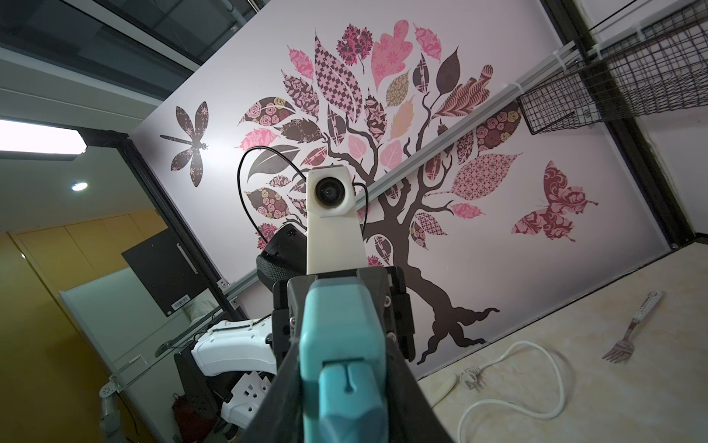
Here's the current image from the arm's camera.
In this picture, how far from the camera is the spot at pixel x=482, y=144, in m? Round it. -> 0.59 meters.
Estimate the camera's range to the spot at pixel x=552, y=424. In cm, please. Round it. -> 39 centimeters.
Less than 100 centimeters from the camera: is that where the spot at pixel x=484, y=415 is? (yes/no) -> Yes.
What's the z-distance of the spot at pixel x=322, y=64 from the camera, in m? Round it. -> 0.61 meters.
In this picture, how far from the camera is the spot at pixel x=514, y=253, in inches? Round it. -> 24 inches.
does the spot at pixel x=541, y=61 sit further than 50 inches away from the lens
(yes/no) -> No.
